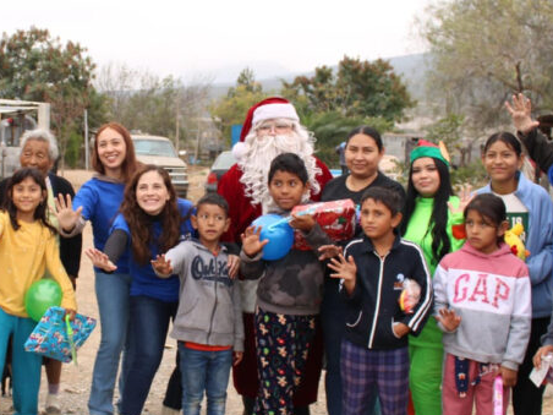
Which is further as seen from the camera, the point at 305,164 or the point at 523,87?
the point at 523,87

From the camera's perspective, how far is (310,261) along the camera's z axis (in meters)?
3.93

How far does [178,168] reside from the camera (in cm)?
1885

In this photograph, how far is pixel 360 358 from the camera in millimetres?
3733

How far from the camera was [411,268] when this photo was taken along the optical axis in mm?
3713

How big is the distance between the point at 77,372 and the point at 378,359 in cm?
303

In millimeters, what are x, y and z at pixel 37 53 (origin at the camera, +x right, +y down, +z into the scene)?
(-9656, -6221, 29439)

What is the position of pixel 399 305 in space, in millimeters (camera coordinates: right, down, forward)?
(612, 488, 3679)

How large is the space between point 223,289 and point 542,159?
6.29ft

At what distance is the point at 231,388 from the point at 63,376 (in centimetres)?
132

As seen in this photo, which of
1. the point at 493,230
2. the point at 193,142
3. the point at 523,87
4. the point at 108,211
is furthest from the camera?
the point at 193,142

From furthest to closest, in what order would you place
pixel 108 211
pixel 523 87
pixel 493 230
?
pixel 523 87, pixel 108 211, pixel 493 230

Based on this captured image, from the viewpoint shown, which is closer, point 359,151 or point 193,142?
point 359,151

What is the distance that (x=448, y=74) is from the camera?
24.0m

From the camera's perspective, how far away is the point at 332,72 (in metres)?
38.7

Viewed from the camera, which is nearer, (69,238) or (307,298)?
(307,298)

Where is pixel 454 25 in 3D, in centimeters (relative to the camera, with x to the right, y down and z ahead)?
(566, -580, 2356)

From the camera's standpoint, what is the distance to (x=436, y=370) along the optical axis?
3.86m

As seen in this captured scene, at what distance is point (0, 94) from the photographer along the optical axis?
1177 inches

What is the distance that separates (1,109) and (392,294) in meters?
17.0

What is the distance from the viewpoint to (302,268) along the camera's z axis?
392cm

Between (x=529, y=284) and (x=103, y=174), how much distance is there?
2.49 m

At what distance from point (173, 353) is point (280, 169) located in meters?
3.36
